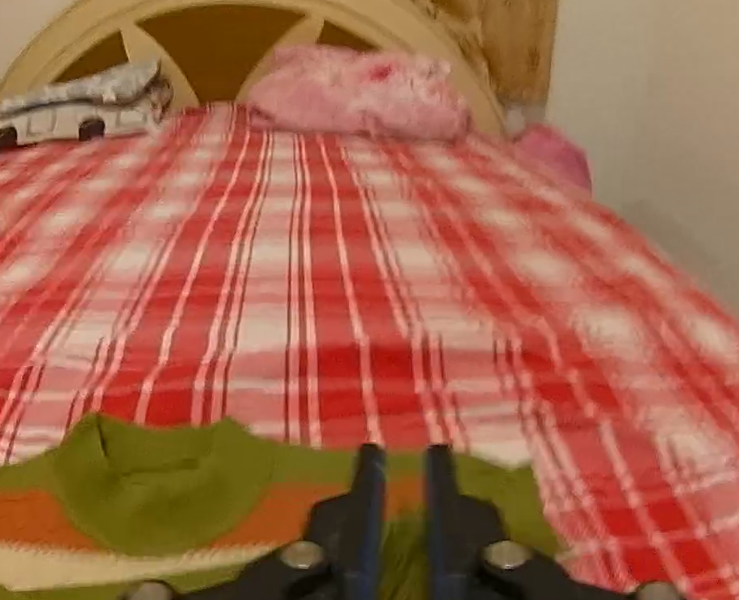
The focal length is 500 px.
Operator: Please tell me the depth of the point at (456, 73) as seen from the camera. [centimetres] Format: JSON
Robot: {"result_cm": 148.9}
Operator: Estimate the distance from the camera to the point at (288, 347). [centimetres] Format: JSON
Robot: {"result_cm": 39.1}
Operator: Tell me which of the point at (77, 531) and the point at (464, 205) sits nearer to the lens. Format: JSON
Robot: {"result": "point at (77, 531)"}
Operator: Estimate the distance from the camera to the point at (123, 508). [centimetres] Format: JSON
Robot: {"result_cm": 24.1}
Operator: I'm wondering how far the point at (123, 508) is from the point at (288, 347). [centimetres] Format: JSON
Robot: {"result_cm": 18.7}
Operator: Depth of the point at (191, 116) from the viewer in centimetres? Format: JSON
Robot: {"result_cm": 133.0}
Operator: Less than 60 cm between the lens and the point at (76, 181)? Format: JSON
Robot: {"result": false}
